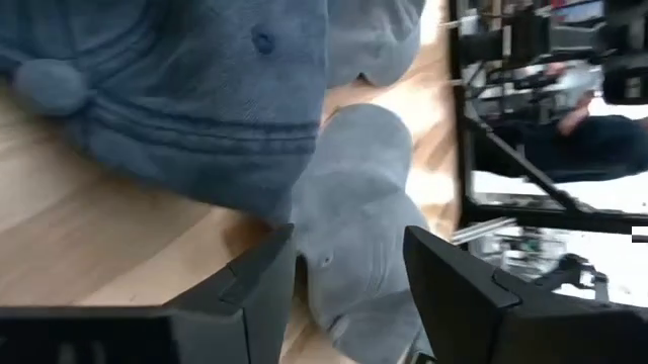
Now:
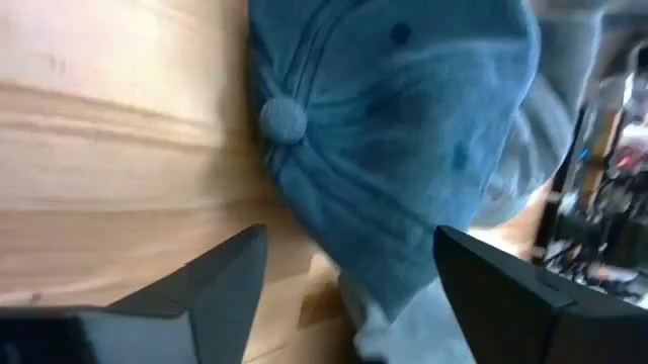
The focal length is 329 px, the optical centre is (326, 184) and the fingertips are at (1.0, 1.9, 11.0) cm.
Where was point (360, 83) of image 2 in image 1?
[136, 3]
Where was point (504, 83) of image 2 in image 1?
out of view
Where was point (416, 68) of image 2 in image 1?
out of view
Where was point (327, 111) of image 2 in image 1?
[109, 53]
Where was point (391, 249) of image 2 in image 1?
[237, 164]
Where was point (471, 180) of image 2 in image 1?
[295, 57]
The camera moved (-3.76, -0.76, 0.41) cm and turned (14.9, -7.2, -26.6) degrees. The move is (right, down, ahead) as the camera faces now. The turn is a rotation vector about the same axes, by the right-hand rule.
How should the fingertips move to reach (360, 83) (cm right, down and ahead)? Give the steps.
Match in image 1: (136, 3)
Lens distortion: small
Without the rotation = (136, 3) rotated by (-14.9, 7.2, 26.6) degrees = (270, 60)
Parallax in x = 270 - 360 = -90 px
Pixels from centre = 270 - 326 = -56 px
Depth = (focal length * move right - pixels from centre * move ahead) / parallax = (329 * (-3.76) - (-56) * 0.41) / (-90) = (-1237.04 - (-22.96)) / (-90) = -1214.08 / (-90) = 13.5 cm
Right of the camera = (x - centre x) * depth / focal length = (360 - 326) * 13.5 / 329 = 1.4 cm
Down from the camera = (y - centre y) * depth / focal length = (83 - 184) * 13.5 / 329 = -4.1 cm
From the fingertips = (right, down, depth) - fingertips = (1.4, -4.1, 13.5) - (1.0, 1.9, 11.0) = (0.4, -6.0, 2.5) cm
Would the fingertips close on that exact spot? no
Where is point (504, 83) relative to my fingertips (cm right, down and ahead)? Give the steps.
Match in image 1: out of view, so can't triangulate
Depth: about 14.3 cm
Right of the camera = (x - centre x) * depth / focal length = (504 - 326) * 14.3 / 329 = 7.7 cm
Down from the camera = (y - centre y) * depth / focal length = (83 - 184) * 14.3 / 329 = -4.4 cm
From the fingertips = (right, down, depth) - fingertips = (7.7, -4.4, 14.3) - (1.0, 1.9, 11.0) = (6.7, -6.3, 3.3) cm
Would the fingertips close on that exact spot? no
